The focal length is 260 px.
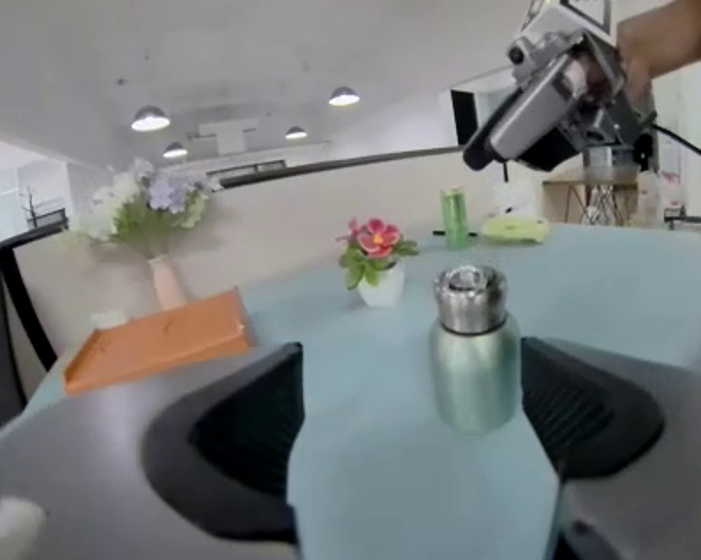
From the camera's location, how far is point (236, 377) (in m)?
0.07

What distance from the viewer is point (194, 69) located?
3014mm

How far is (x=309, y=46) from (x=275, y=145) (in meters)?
2.86

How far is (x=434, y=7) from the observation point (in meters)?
2.28

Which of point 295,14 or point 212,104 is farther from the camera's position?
point 212,104

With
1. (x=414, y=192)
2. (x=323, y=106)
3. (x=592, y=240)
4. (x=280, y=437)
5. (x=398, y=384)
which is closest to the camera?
(x=280, y=437)

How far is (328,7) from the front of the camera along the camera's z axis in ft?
7.47

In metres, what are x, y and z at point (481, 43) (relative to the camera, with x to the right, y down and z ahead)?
(1.730, -3.279, 2.444)

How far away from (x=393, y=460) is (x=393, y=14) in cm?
431.7

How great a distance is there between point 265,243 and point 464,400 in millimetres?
602

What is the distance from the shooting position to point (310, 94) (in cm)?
435.3

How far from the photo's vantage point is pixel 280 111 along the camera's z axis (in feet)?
15.99

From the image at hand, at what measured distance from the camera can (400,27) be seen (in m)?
2.68

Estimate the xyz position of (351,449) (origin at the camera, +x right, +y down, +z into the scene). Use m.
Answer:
(-0.004, 0.151, 0.228)

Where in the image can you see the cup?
(472,349)

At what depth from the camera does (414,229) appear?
87.6 cm

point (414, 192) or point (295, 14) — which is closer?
point (414, 192)

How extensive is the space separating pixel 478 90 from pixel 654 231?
529.4 centimetres
